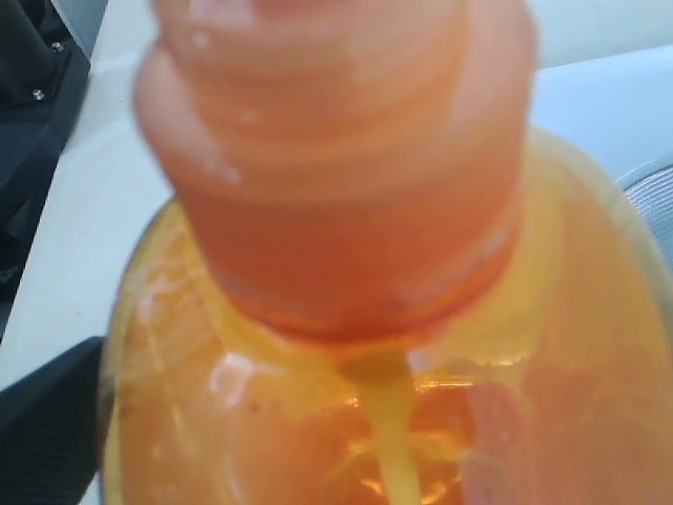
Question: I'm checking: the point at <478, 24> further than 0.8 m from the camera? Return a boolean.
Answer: false

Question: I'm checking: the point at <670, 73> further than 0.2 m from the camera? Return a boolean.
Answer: true

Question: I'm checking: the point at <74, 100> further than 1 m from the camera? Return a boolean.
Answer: false

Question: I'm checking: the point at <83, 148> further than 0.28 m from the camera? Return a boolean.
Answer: true

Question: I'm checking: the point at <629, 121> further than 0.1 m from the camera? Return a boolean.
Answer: true

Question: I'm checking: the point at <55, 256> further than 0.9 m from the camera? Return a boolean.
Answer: false

